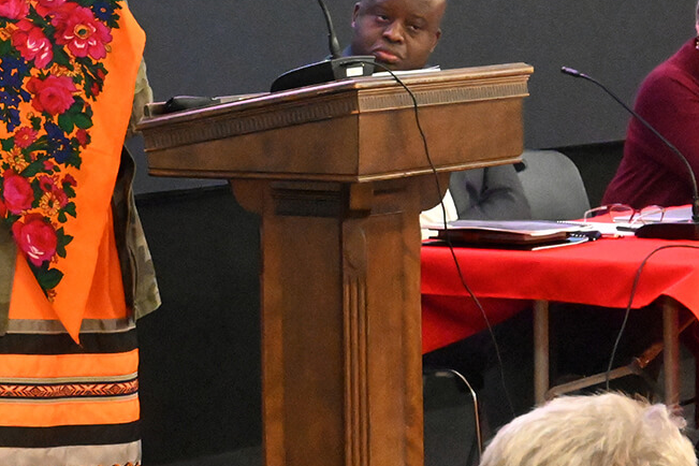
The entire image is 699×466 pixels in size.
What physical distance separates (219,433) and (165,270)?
1.98 feet

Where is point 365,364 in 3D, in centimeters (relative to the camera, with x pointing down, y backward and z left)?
(21, -472, -3)

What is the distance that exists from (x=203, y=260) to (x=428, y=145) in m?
4.06

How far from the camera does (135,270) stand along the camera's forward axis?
4.92 meters

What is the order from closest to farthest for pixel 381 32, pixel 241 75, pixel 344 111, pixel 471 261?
pixel 344 111, pixel 471 261, pixel 381 32, pixel 241 75

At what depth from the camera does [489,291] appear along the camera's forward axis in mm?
5611

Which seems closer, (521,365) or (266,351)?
(266,351)

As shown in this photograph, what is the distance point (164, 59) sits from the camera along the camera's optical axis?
820 centimetres

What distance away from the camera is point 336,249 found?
15.6ft

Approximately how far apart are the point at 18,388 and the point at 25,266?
0.63ft

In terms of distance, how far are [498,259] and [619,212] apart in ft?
4.99

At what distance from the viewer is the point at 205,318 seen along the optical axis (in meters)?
8.63

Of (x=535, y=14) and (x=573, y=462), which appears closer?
(x=573, y=462)

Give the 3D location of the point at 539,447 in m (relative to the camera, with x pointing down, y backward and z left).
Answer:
(0.15, -2.16, -0.14)

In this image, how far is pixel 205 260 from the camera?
860cm

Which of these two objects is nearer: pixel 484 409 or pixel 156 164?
pixel 156 164

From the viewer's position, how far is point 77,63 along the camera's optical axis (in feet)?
15.8

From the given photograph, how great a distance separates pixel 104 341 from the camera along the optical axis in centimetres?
487

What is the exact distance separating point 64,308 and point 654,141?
3.19 meters

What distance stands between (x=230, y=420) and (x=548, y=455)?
6677 mm

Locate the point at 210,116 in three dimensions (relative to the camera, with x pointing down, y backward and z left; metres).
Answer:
(-0.18, -4.73, 0.22)

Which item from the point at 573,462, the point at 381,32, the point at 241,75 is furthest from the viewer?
the point at 241,75

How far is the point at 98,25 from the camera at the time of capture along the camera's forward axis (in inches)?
189
